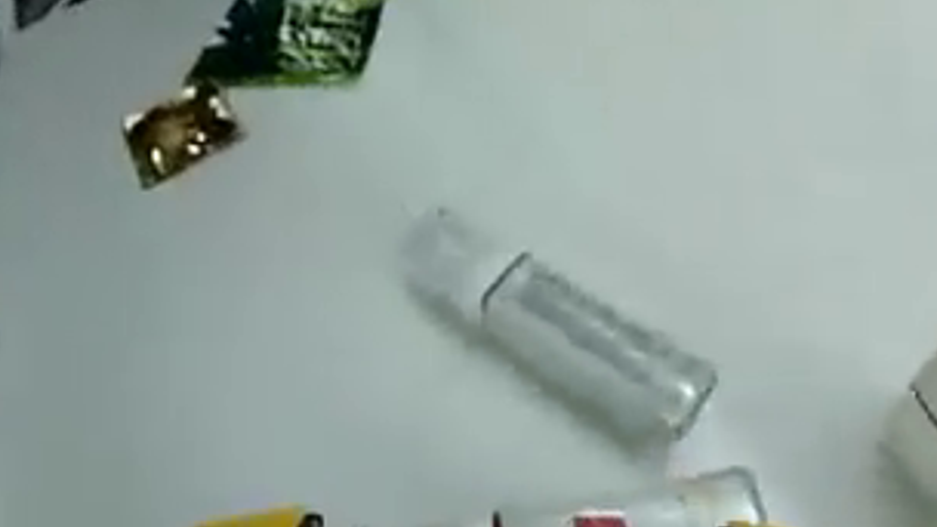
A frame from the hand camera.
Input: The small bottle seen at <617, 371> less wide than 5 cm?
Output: yes
